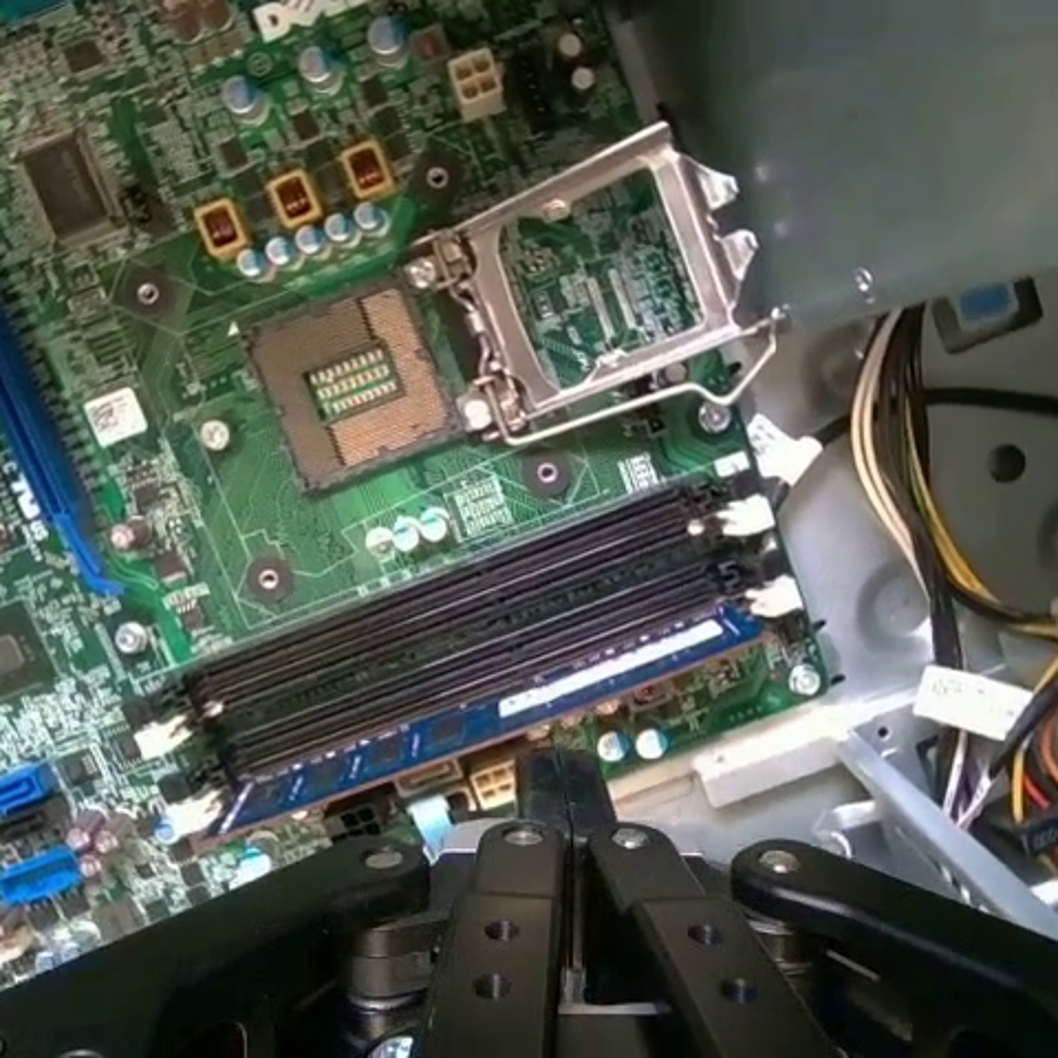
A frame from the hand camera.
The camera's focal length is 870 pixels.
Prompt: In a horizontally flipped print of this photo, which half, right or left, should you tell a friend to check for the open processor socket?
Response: right

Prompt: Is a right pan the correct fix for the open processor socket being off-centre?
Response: no

